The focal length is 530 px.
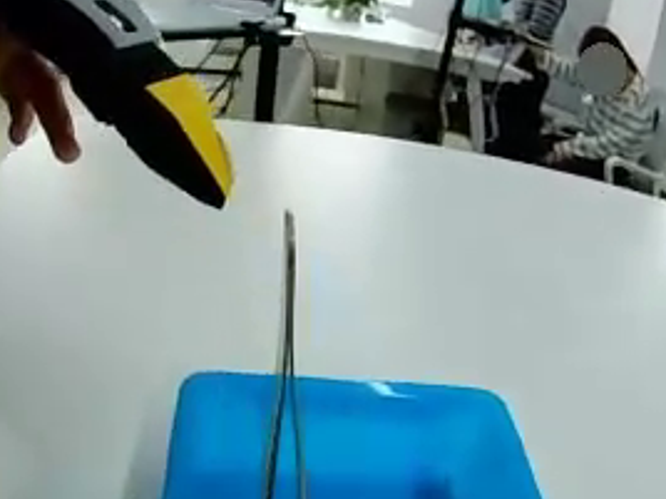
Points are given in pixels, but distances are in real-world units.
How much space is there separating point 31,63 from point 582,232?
51.6 cm

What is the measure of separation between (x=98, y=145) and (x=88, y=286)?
0.268 metres

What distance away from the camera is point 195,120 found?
0.164 m

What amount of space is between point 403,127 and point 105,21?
2678 millimetres

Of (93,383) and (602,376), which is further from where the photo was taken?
(602,376)

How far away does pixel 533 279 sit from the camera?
15.77 inches

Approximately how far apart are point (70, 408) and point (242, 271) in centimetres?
15.1

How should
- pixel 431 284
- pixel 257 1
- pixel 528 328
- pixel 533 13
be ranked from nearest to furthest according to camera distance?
pixel 528 328
pixel 431 284
pixel 257 1
pixel 533 13

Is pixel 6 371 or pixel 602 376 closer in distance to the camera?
pixel 6 371

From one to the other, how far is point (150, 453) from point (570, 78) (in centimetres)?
225.7

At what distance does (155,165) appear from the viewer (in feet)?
0.551

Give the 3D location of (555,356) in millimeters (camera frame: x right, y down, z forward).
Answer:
(145, 65, 314)

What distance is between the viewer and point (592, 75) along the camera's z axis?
1938 millimetres

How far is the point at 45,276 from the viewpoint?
296mm

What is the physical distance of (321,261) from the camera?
1.193 ft

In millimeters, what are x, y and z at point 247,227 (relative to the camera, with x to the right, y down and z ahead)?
(-64, -17, 392)

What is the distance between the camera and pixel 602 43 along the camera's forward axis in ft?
6.161

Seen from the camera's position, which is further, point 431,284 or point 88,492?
point 431,284

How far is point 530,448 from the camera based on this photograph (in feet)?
0.791

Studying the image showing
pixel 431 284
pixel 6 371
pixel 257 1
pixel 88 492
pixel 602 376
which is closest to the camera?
pixel 88 492

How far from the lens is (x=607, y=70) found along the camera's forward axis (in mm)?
1894

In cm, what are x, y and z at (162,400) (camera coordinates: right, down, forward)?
(-7.9, 7.0, 22.8)

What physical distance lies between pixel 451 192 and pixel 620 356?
10.05 inches
